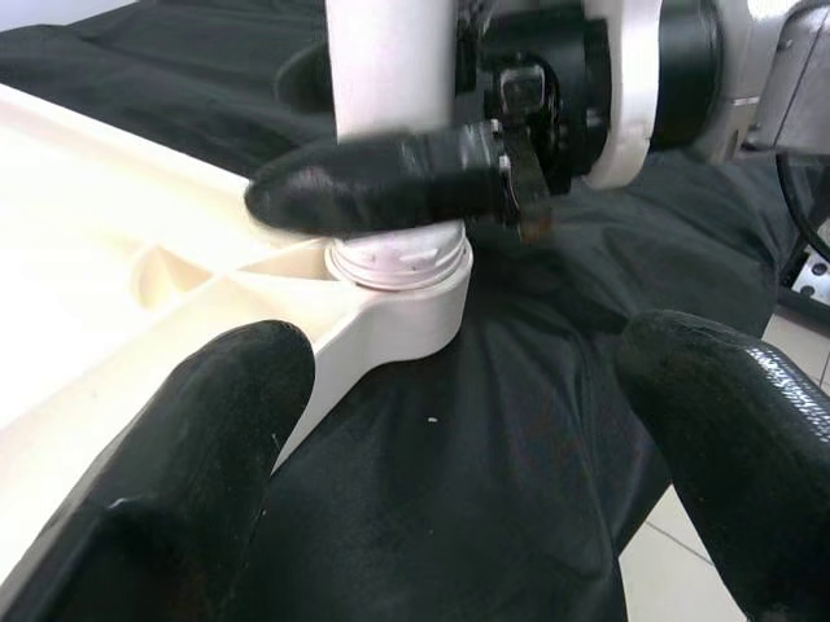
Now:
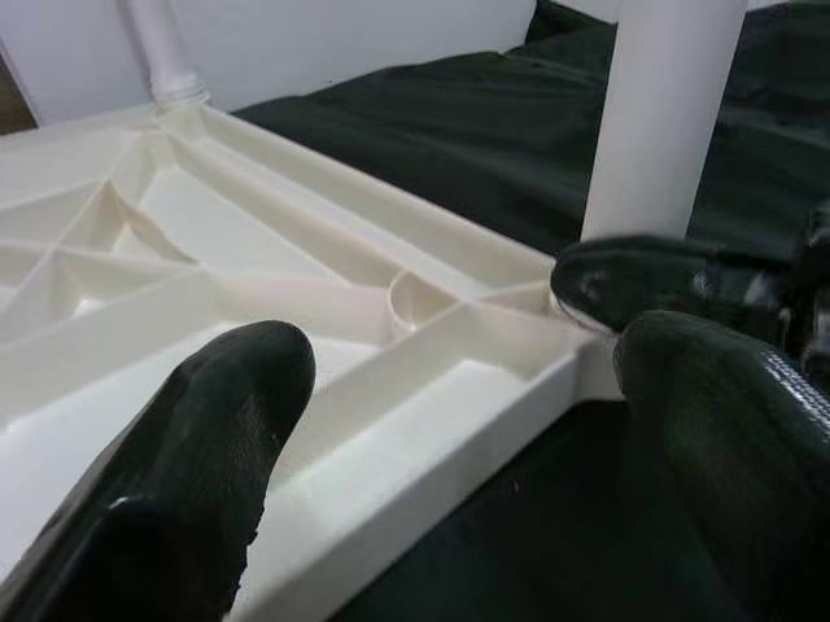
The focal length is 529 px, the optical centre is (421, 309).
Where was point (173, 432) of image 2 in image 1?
on the gripper
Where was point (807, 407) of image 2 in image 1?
on the gripper
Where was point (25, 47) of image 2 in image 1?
out of view
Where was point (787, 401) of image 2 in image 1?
on the gripper
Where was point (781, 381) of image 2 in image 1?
on the gripper
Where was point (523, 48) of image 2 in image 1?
out of view
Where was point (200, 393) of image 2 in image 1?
on the gripper
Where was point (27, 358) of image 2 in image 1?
out of view
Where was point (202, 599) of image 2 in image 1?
on the gripper
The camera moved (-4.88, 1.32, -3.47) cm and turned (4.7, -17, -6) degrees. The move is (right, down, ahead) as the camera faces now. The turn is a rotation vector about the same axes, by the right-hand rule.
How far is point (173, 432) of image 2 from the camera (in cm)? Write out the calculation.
Same point in image 1: it moves with the camera, so can't triangulate
Estimated depth ≈ 6.2 cm
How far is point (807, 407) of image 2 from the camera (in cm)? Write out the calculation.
Same point in image 1: it moves with the camera, so can't triangulate
Estimated depth ≈ 6.2 cm
